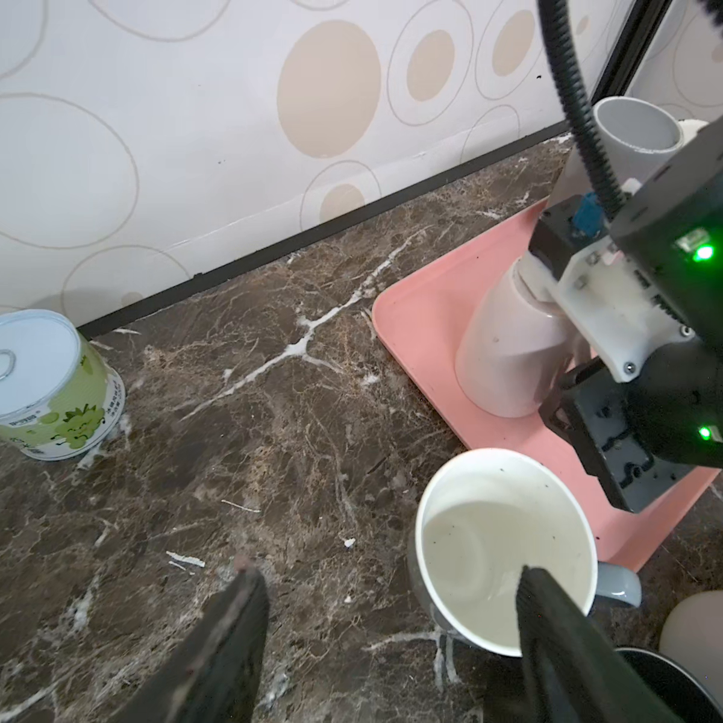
- If the arm swaps the places of the upright cream mug at 502,550 and the tin can at 32,381, which way does the tin can at 32,381 travel in the image, left or right? Answer in JSON.
- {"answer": "right"}
- If this photo were rotated 90 degrees counterclockwise, would the upright cream mug at 502,550 be below or above the tin can at 32,381? Answer in JSON.
- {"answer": "above"}
- If the image were displayed upside down on a monitor, which of the upright cream mug at 502,550 or the tin can at 32,381 would a viewer see further down the screen? Answer in JSON.
- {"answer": "the tin can"}
